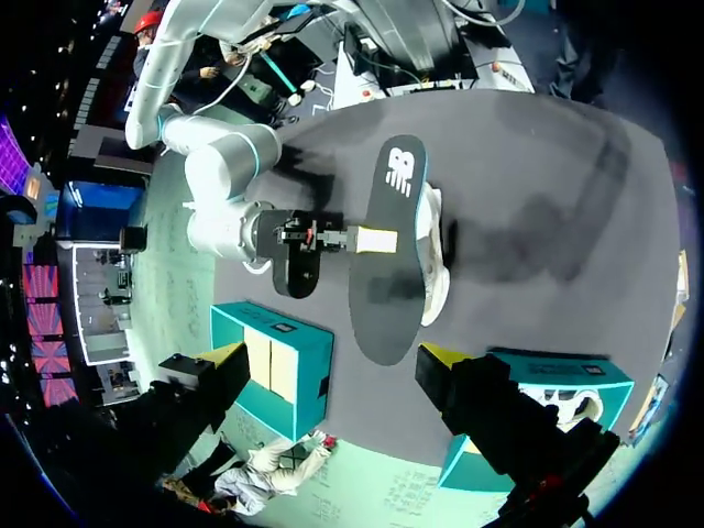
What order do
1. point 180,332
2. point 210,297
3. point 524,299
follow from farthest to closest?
1. point 180,332
2. point 210,297
3. point 524,299

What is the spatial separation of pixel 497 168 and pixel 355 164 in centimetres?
33.8

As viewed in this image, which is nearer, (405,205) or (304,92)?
(405,205)

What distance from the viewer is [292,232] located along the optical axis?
240 millimetres

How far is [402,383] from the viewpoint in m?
0.48

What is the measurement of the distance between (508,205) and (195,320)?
10.679ft

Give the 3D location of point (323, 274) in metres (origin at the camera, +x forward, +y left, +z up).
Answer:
(0.589, 0.048, -0.028)

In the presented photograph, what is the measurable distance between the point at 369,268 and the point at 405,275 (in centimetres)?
4.2

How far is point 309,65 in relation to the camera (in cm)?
153.5

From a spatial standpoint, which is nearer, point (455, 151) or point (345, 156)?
point (455, 151)

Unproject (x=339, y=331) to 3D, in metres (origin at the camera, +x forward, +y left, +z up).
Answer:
(0.565, 0.009, -0.171)

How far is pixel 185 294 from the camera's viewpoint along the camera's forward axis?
105.57 inches

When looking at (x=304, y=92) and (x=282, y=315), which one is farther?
(x=304, y=92)

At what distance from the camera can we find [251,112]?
1.53m

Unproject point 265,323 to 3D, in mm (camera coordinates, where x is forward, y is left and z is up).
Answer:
(563, 199, -156)

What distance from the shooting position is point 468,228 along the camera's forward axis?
41.7cm

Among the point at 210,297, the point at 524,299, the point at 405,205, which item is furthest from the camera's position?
the point at 210,297

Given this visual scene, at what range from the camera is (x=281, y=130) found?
685mm

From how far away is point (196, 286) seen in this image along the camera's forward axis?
2493mm

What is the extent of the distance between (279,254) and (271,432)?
2.48 meters

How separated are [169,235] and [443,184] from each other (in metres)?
4.01

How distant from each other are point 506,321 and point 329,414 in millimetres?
532

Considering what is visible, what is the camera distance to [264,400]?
621 mm
